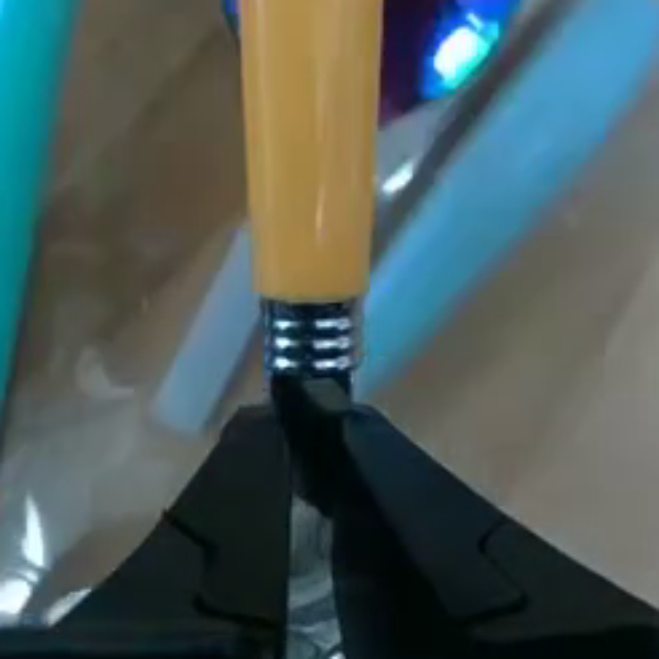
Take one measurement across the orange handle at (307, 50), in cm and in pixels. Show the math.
Real span ≈ 1.5 cm
Endpoints: (245, 50), (379, 50)
Span in pixels = 379 - 245 = 134 px
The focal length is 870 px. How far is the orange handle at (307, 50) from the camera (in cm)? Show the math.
Distance = focal length * real span / span in pixels = 870 * 1.5 / 134 = 9.7 cm
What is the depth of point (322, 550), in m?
0.098
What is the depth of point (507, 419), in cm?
14.7
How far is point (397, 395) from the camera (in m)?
0.145
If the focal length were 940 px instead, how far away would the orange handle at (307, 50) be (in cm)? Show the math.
Distance = focal length * real span / span in pixels = 940 * 1.5 / 134 = 10.5 cm
